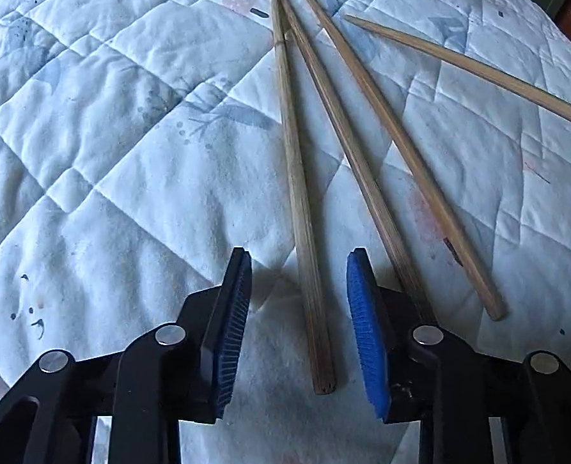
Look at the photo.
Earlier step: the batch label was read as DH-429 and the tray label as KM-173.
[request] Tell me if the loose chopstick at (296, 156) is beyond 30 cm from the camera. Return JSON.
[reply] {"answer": false}
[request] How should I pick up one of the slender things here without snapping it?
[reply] Grip it gently near the middle
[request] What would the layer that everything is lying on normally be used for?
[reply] Cushioning or protecting a surface
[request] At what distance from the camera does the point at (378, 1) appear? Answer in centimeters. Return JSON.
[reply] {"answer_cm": 26}
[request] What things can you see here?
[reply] Four thin wooden sticks, a quilted pad, black gripper fingers
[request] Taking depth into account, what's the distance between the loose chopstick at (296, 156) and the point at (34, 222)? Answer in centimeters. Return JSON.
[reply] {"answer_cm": 11}
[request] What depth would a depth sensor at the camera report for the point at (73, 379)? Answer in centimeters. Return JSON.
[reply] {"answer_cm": 7}
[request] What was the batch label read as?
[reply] DH-429
